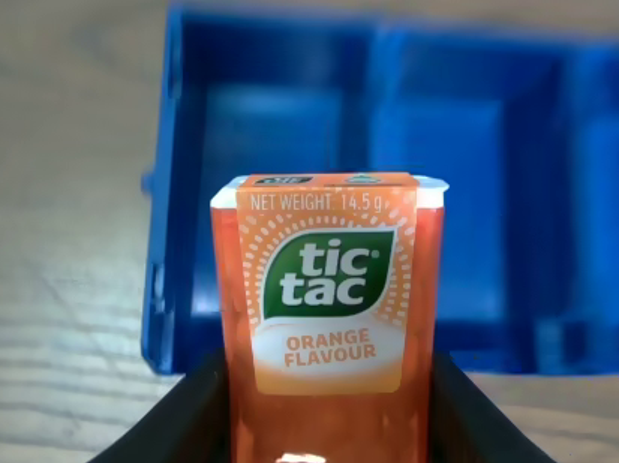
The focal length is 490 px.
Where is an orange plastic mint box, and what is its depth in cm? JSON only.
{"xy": [324, 235], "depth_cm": 8.0}
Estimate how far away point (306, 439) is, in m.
0.081
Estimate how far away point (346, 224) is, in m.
0.080
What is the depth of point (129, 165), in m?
0.270
